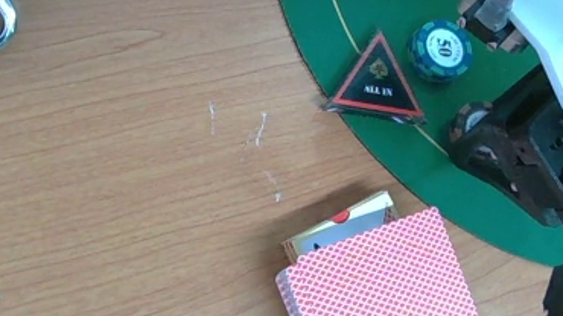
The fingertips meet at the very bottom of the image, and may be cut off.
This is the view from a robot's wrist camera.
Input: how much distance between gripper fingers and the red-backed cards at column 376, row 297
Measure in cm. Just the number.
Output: 23.1
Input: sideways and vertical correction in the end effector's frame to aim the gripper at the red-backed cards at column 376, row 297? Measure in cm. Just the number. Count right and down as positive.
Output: [5.5, 15.6]
